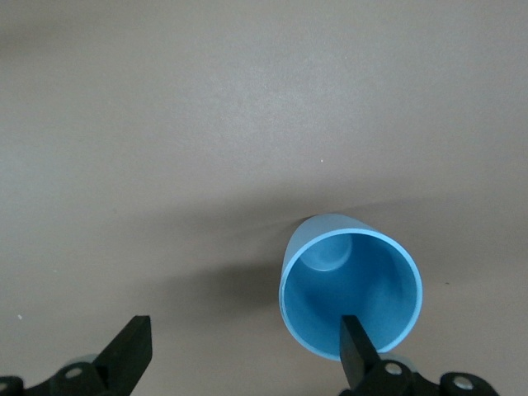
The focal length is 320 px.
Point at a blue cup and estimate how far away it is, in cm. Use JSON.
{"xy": [343, 268], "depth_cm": 27.5}
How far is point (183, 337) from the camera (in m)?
0.295
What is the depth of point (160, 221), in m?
0.276
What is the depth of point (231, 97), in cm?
25.7
